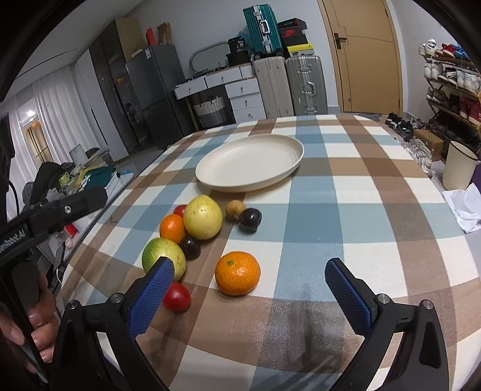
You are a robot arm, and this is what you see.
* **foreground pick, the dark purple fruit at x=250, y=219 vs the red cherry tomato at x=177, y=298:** The red cherry tomato.
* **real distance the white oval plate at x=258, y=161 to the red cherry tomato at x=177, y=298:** 27.2 centimetres.
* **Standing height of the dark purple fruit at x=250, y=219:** 2.2 centimetres.
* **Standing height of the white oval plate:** 2.8 centimetres.
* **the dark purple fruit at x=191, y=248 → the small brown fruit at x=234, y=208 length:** 7.1 centimetres.
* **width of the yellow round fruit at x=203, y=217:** 4.8 centimetres.
